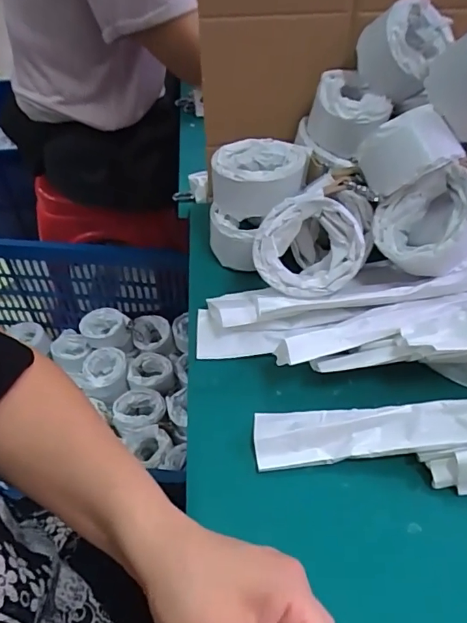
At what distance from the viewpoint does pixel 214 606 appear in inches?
8.81

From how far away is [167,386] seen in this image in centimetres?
105.1

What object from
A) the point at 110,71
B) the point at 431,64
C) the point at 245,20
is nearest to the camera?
the point at 431,64

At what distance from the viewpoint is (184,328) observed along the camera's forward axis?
1089mm

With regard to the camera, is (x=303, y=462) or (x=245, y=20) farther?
(x=245, y=20)

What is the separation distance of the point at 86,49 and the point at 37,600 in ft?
2.61

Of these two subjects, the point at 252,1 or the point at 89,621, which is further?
the point at 252,1

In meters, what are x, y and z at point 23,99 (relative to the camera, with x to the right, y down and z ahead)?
(-0.380, -0.384, 0.864)

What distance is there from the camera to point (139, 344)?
1109mm

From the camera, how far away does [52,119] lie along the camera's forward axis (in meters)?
0.84

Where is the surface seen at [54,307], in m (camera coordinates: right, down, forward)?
(-0.436, -0.009, 1.165)

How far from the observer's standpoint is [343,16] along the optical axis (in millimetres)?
532

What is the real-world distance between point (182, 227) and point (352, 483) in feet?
2.38

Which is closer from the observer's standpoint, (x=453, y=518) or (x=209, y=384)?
(x=453, y=518)

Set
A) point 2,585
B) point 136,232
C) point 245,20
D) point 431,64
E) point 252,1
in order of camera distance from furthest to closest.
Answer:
1. point 136,232
2. point 252,1
3. point 245,20
4. point 431,64
5. point 2,585

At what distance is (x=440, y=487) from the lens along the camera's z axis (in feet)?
1.24

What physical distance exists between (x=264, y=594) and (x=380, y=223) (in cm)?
34.6

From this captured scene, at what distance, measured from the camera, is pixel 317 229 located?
494mm

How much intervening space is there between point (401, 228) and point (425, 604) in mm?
317

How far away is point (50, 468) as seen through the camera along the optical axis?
0.29 meters

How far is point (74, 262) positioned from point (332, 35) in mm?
707

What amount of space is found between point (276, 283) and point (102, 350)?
0.74 m

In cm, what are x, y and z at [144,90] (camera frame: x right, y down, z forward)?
(-20.6, -51.2, 110.5)
